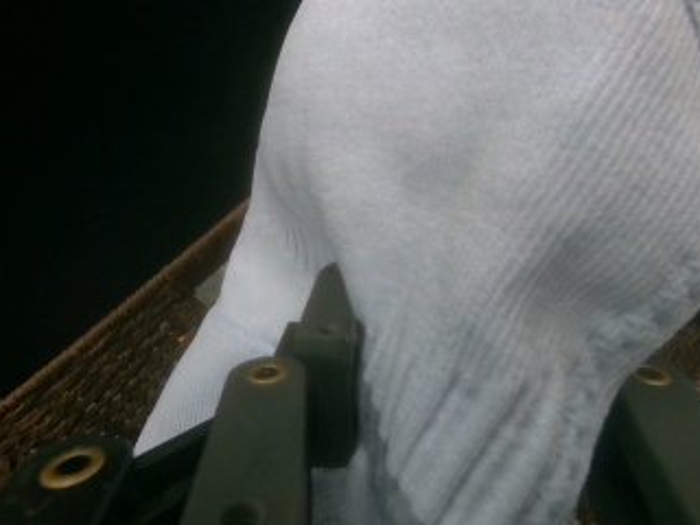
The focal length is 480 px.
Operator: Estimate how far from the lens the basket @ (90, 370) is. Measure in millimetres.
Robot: Around 303 mm.
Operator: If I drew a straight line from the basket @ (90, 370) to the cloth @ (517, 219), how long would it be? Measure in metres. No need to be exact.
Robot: They're about 0.31 m apart.
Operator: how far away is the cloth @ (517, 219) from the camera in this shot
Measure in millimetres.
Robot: Approximately 58 mm.
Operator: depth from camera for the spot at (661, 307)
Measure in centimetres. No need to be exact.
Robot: Maybe 6 cm.
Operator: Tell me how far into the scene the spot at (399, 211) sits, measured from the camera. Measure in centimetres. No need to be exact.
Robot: The camera is 8 cm from the spot at (399, 211).
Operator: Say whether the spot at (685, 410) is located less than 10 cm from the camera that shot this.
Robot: Yes.
